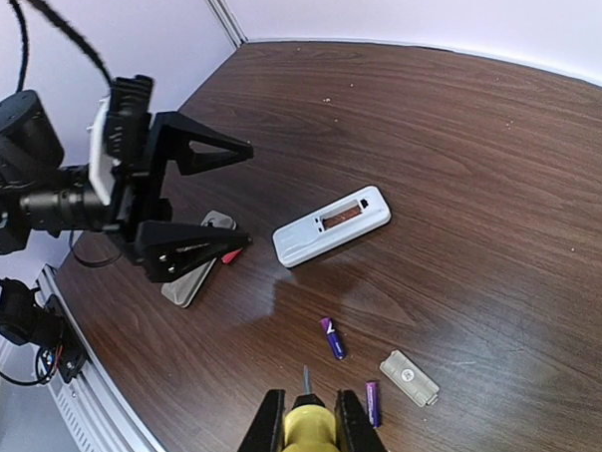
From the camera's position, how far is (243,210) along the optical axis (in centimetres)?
45.2

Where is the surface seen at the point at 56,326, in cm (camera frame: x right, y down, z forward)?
(-40.7, 16.7, 44.4)

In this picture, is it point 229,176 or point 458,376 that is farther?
point 229,176

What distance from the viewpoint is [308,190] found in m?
0.43

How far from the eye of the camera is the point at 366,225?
0.35 metres

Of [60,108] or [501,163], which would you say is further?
[60,108]

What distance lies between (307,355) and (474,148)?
0.31 meters

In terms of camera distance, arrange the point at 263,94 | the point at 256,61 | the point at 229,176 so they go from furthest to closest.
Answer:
the point at 256,61
the point at 263,94
the point at 229,176

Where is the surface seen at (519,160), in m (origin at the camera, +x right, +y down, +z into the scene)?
(0.259, -0.078, 0.338)

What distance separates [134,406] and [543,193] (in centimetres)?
55.5

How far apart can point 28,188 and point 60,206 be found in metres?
0.03

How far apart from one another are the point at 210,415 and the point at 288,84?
53.2 cm

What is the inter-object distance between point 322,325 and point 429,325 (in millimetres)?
105

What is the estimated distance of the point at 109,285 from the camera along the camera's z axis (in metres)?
0.48

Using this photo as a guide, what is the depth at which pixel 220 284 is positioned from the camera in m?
0.40

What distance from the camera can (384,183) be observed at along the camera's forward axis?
0.39 metres

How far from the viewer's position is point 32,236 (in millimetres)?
565

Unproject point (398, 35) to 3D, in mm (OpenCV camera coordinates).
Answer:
(177, -350, 537)

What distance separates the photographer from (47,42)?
0.45 m

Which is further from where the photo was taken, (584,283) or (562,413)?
(584,283)

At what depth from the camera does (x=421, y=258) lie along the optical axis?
32.8 cm

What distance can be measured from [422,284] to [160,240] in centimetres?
24.0

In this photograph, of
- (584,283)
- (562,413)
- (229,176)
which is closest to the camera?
(562,413)
